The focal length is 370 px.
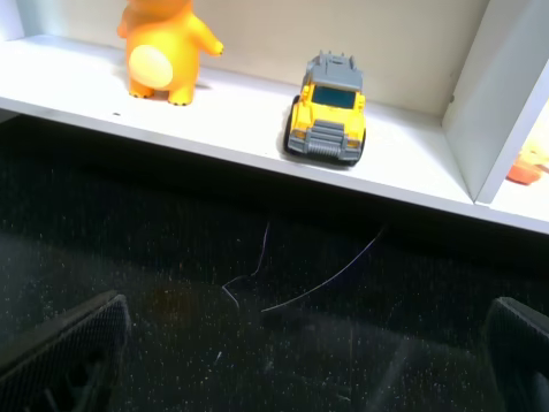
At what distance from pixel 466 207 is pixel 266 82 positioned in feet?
0.90

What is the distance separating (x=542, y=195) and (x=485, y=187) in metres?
0.07

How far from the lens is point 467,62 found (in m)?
0.37

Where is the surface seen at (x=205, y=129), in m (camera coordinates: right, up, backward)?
(-0.060, 0.066, -0.324)

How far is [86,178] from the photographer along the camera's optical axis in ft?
1.34

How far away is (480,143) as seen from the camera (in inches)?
11.66

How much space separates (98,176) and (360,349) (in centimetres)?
32.6

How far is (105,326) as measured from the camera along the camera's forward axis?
3.56 inches

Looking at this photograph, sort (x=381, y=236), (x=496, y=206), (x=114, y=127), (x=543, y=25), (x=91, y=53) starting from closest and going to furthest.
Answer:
(x=543, y=25) → (x=496, y=206) → (x=114, y=127) → (x=381, y=236) → (x=91, y=53)

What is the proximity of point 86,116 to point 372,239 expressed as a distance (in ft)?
0.96

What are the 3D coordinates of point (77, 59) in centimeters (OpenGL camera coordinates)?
(-22.6, 16.9, -43.2)

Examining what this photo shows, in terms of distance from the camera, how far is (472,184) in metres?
0.29

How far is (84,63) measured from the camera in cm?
42.0

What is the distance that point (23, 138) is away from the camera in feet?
1.50

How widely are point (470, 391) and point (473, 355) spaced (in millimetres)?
35

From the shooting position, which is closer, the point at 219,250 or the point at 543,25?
the point at 543,25

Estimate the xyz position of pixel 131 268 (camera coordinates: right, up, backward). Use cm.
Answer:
(-11.9, -5.3, -31.5)

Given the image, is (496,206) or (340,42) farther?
(340,42)

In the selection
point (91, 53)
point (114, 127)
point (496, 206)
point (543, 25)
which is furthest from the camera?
point (91, 53)

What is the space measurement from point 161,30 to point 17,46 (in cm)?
23.7

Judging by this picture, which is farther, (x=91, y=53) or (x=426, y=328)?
(x=91, y=53)

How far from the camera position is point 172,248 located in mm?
341

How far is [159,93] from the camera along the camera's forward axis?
1.218ft
